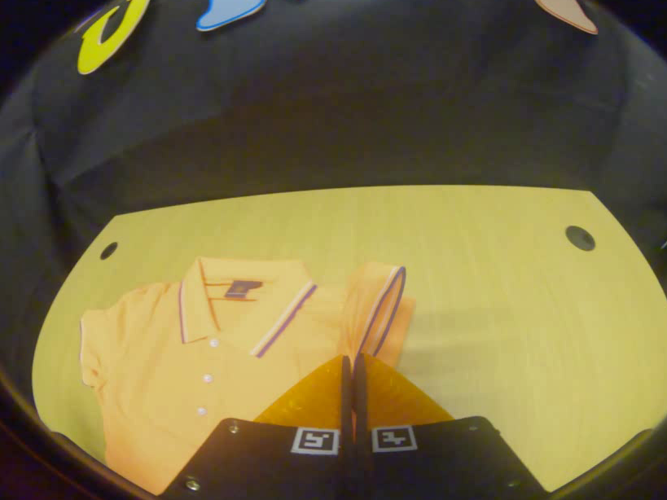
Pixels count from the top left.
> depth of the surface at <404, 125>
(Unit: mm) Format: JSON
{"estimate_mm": 315}
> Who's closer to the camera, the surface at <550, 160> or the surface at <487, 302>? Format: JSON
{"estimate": "surface at <487, 302>"}
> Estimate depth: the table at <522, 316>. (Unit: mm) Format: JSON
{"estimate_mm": 202}
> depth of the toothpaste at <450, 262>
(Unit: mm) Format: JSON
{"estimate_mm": null}
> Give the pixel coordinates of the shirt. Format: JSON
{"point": [221, 340]}
